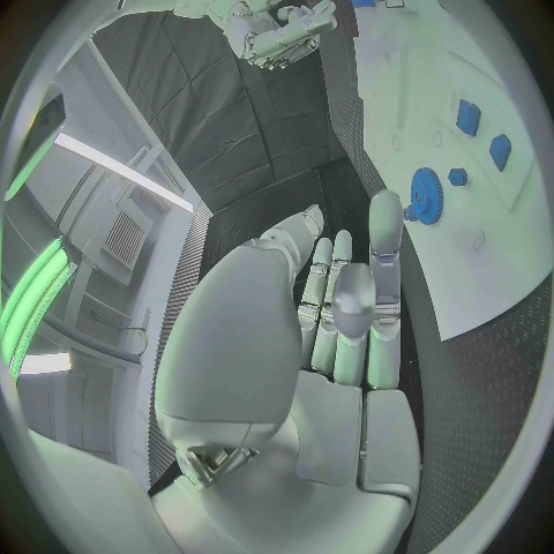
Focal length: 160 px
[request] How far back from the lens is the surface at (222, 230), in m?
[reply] 1.25 metres
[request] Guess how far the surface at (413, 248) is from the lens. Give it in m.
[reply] 0.21 metres
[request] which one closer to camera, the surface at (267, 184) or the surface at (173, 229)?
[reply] The surface at (267, 184)
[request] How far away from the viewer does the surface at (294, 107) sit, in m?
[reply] 0.83 metres
